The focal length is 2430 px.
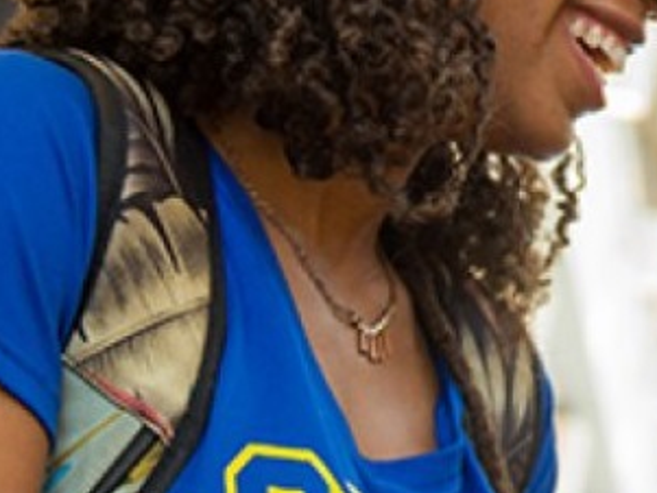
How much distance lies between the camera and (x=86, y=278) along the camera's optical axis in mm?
1577

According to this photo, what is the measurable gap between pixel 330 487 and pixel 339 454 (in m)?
0.05

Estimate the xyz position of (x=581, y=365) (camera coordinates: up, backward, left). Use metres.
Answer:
(-0.52, -10.74, -1.11)

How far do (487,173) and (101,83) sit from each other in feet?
2.24

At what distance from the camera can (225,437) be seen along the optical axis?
5.28 feet

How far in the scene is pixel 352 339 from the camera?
1939 mm

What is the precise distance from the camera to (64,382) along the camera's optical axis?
1545mm

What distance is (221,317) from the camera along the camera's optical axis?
165cm

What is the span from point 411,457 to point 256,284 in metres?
0.23

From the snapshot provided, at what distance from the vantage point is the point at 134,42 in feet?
5.90

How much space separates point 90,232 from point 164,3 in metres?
0.28

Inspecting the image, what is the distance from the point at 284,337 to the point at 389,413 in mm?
209

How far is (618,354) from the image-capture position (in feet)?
37.4

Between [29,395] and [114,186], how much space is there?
0.65 feet

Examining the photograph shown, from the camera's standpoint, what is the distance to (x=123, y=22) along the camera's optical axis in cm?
181

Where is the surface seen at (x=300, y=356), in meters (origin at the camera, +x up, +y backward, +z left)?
(-0.08, -1.75, 0.02)

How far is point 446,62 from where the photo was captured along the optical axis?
1809 millimetres

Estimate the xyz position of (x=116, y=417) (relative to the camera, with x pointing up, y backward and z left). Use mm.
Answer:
(-107, -1555, 130)
